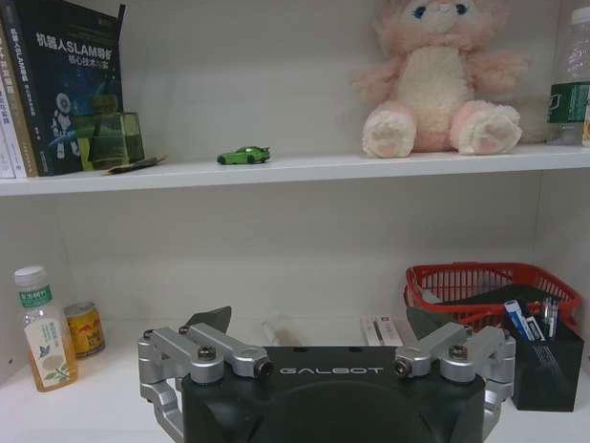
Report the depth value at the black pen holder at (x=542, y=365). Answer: About 48.6 cm.
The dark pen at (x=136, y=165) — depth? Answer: Estimated at 57.5 cm.
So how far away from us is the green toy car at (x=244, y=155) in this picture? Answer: Approximately 54.6 cm.
